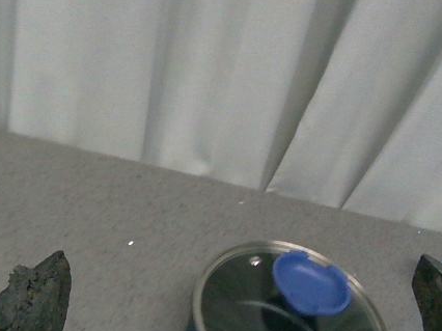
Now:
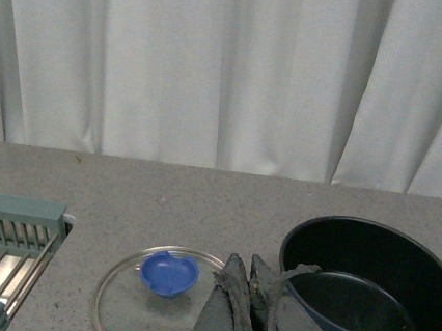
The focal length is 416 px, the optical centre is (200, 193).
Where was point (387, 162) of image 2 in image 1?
[326, 175]
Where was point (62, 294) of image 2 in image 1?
out of view
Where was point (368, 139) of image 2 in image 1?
[310, 149]
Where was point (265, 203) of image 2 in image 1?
[190, 210]
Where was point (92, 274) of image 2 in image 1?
out of view
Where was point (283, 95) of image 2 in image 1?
[223, 90]
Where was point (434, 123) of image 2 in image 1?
[379, 140]
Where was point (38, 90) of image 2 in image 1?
out of view
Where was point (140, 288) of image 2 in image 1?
hidden
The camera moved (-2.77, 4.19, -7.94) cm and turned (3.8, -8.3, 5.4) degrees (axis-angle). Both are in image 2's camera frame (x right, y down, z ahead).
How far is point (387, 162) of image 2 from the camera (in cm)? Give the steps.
Match in image 1: (326, 175)
Lens distortion: small
Corrected for the turn = (326, 175) rotated by (-3.8, 8.3, -5.4) degrees = (394, 187)
Shift in y = 187 - 162 = 25 px
Pixels from centre = 187 - 193 = -6 px
Depth = (focal length * move down - pixels from centre * move ahead) / shift = (416 * 4.19 - (-6) * (-7.94)) / 25 = (1743.04 - 47.64) / 25 = 1695.4 / 25 = 67.8 cm
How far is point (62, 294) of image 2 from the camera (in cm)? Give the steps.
Match in image 1: out of view, so can't triangulate
Depth by eye: about 46.8 cm
